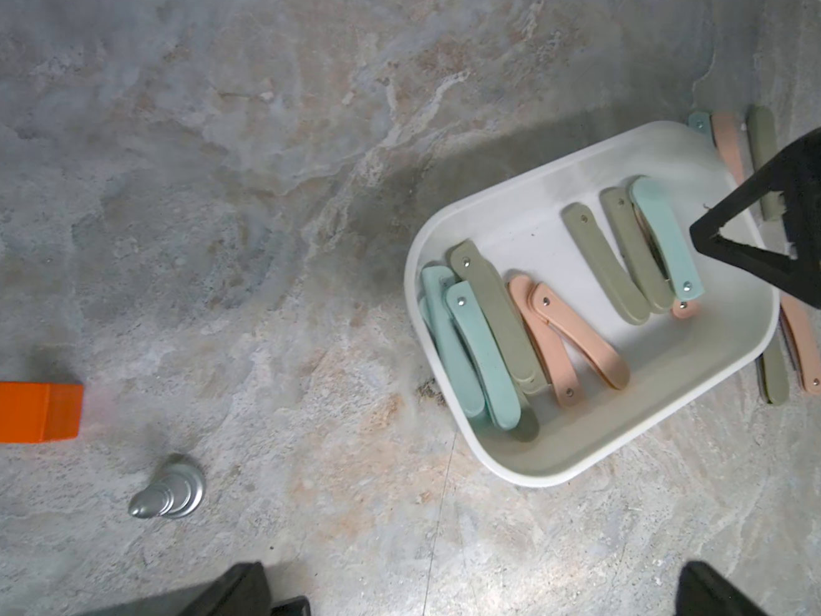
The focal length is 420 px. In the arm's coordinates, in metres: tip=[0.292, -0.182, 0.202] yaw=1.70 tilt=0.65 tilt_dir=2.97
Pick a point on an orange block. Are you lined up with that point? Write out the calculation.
Orange block: at (27, 412)
Going straight down, the gripper lands at: (403, 468)
Offset right in the picture ~ -0.193 m
Offset up in the picture ~ 0.036 m
Picture right, in the arm's axes = (cos(yaw), sin(yaw)) = (cos(1.70), sin(1.70)) = (-0.129, 0.992)
Picture up, in the arm's axes = (-sin(yaw), cos(yaw)) = (-0.992, -0.129)
Move = offset right * picture right + offset up * picture up = -0.193 * (-0.129, 0.992) + 0.036 * (-0.992, -0.129) = (-0.011, -0.196) m
Target = tip + move = (0.292, -0.182) + (-0.011, -0.196) = (0.281, -0.378) m
Distance to move = sqrt((-0.011)**2 + (-0.196)**2) = 0.196 m
Lined up (within 0.02 m)? 0.196 >= 0.02, so no
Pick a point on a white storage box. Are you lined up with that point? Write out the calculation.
White storage box: at (680, 356)
Going straight down, the gripper lands at: (403, 468)
Offset right in the picture ~ 0.210 m
Offset up in the picture ~ 0.074 m
Picture right, in the arm's axes = (cos(yaw), sin(yaw)) = (cos(1.70), sin(1.70)) = (-0.129, 0.992)
Picture up, in the arm's axes = (-sin(yaw), cos(yaw)) = (-0.992, -0.129)
Move = offset right * picture right + offset up * picture up = 0.210 * (-0.129, 0.992) + 0.074 * (-0.992, -0.129) = (-0.100, 0.199) m
Target = tip + move = (0.292, -0.182) + (-0.100, 0.199) = (0.192, 0.017) m
Distance to move = sqrt((-0.100)**2 + 0.199**2) = 0.223 m
Lined up (within 0.02 m)? 0.223 >= 0.02, so no
